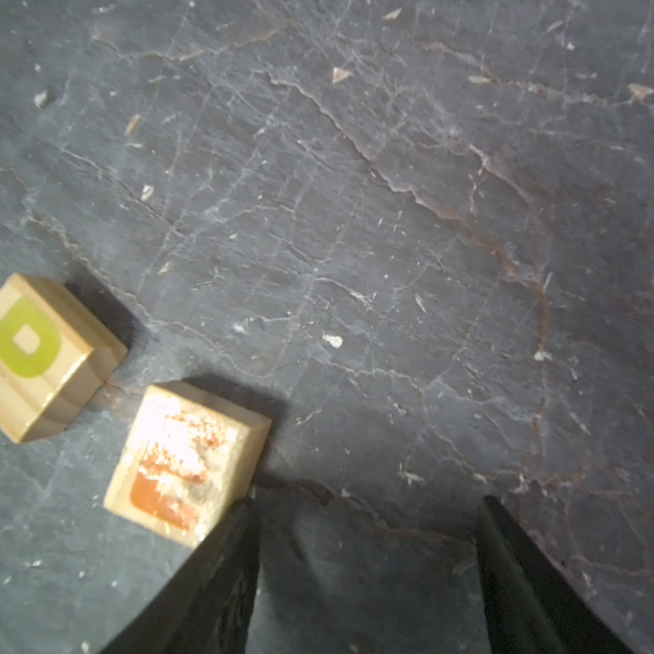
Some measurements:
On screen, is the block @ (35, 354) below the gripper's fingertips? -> No.
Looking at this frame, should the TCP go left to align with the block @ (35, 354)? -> yes
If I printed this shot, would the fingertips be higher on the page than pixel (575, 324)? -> No.
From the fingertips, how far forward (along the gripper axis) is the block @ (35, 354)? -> Depth-wise, along the approach, the block @ (35, 354) lies in front of the fingers by 1.7 cm.
